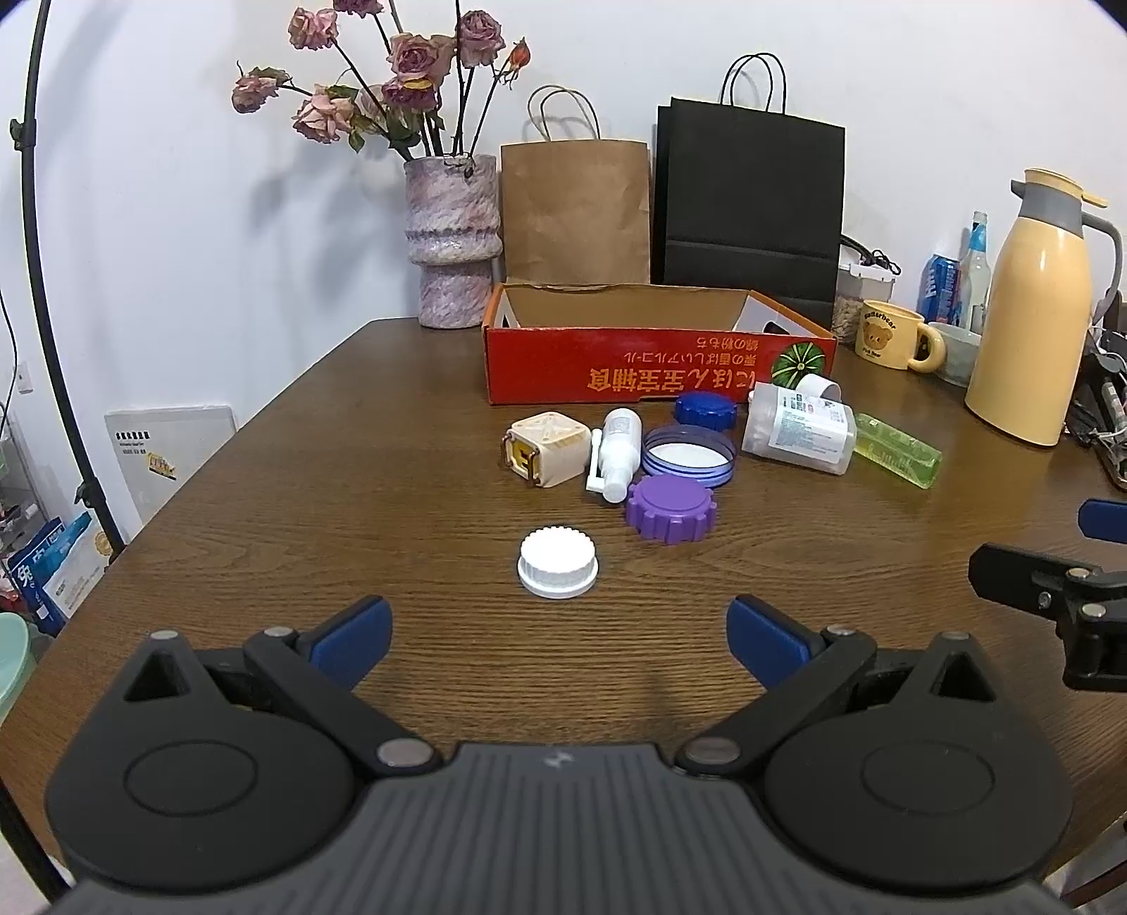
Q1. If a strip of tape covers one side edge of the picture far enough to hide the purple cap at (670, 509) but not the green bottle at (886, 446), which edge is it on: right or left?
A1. Left

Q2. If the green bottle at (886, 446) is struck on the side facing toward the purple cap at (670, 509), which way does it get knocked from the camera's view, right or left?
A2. Right

